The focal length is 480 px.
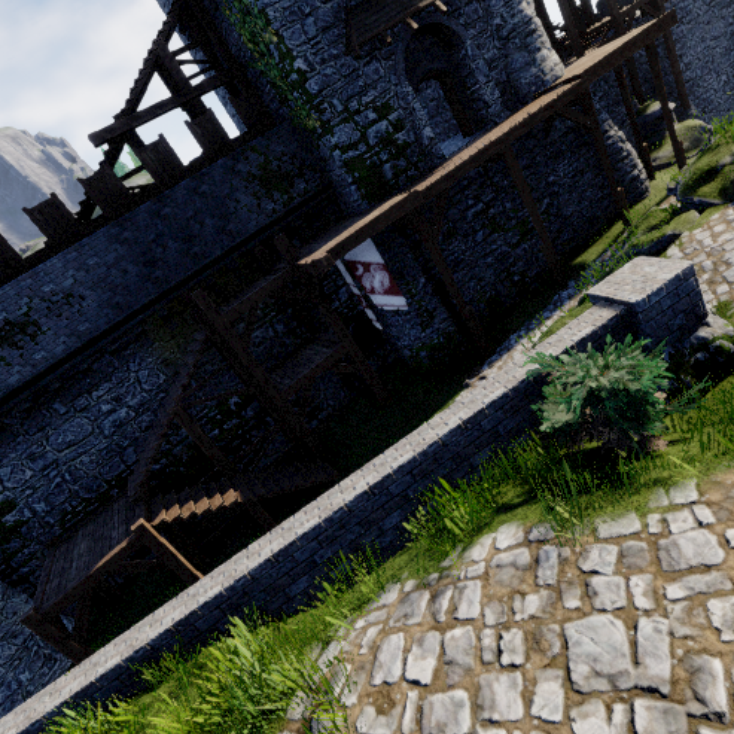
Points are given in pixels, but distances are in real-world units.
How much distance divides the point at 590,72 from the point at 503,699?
19.2 metres

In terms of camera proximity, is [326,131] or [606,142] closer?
[326,131]

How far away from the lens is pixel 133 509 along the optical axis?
555 inches

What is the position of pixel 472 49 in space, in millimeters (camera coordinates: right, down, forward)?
(3895, -11627, 17290)

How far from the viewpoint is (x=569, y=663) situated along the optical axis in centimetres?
321

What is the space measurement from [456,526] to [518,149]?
1766 centimetres

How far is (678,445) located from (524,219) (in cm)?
1579

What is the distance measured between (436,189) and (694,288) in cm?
987

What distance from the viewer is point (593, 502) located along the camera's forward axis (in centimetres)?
422

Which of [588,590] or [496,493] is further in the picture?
[496,493]

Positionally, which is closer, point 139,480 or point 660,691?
point 660,691

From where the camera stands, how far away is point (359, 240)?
552 inches

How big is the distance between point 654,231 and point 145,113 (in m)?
16.6

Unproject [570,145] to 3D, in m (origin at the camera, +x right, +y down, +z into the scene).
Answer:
(8.33, -9.04, 19.12)

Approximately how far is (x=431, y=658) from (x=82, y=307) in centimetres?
1566

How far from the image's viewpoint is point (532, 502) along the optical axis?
4821 millimetres

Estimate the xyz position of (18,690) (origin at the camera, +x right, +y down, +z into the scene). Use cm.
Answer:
(-977, 907, 1372)

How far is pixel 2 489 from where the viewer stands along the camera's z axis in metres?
15.6

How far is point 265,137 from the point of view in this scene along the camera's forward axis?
1724 centimetres

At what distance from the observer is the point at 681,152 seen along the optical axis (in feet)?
60.9

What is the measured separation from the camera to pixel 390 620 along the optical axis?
4.39 meters

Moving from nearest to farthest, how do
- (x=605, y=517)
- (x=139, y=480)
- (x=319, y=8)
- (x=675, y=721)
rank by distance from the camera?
(x=675, y=721)
(x=605, y=517)
(x=139, y=480)
(x=319, y=8)

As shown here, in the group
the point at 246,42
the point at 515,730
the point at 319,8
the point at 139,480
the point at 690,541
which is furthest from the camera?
the point at 246,42
